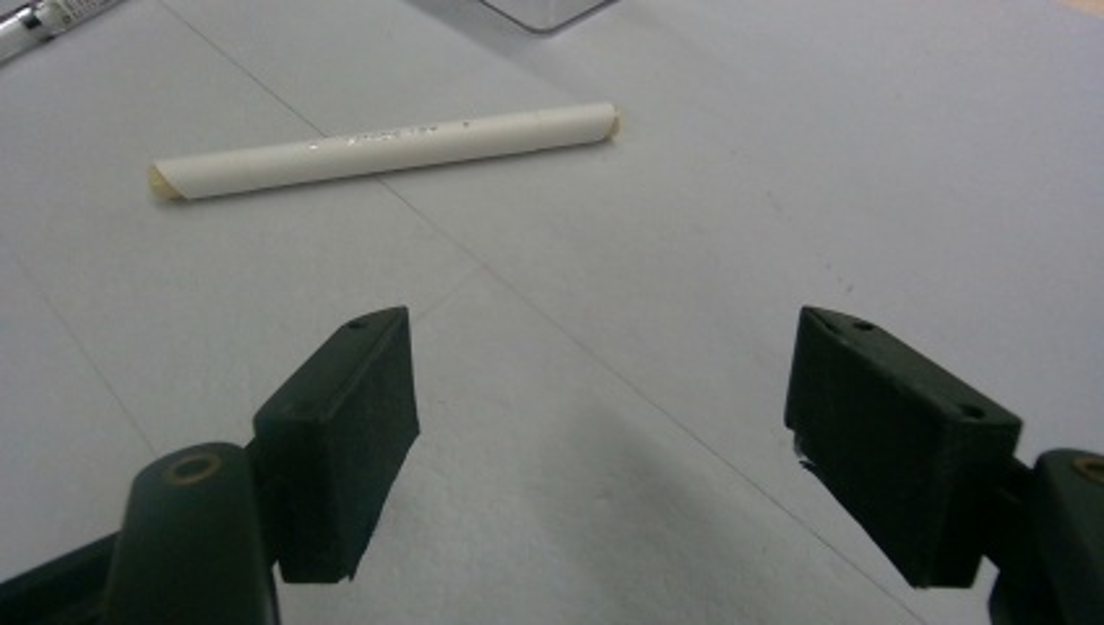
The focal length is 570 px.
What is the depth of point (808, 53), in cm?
23.6
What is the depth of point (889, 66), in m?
0.234
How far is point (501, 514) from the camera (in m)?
0.129
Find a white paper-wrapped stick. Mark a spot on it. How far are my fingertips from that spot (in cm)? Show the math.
Where the fingertips would meet: at (595, 344), depth ≈ 11.2 cm
White paper-wrapped stick: at (358, 154), depth ≈ 17.7 cm
Ahead = object depth - fingertip depth = 17.7 - 11.2 = 6.5 cm
Right of the fingertips ≈ -6.9 cm
Down from the fingertips ≈ -5.6 cm
Straight-line distance = sqrt(ahead^2 + right^2 + down^2) = sqrt(6.5^2 + (-6.9)^2 + (-5.6)^2) = 11.0 cm
